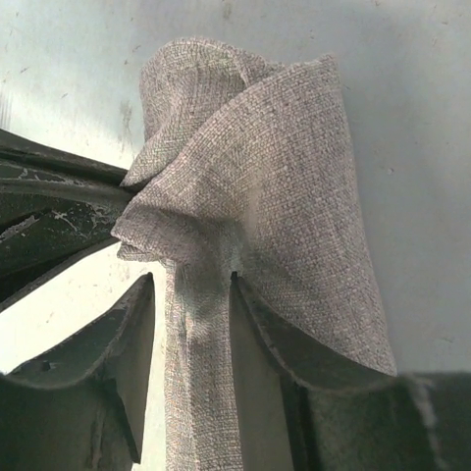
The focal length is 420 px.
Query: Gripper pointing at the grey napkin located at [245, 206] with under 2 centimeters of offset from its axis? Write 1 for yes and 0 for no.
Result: 0
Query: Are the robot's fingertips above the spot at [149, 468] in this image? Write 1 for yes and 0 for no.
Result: 1
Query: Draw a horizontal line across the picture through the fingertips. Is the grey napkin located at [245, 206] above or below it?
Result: above
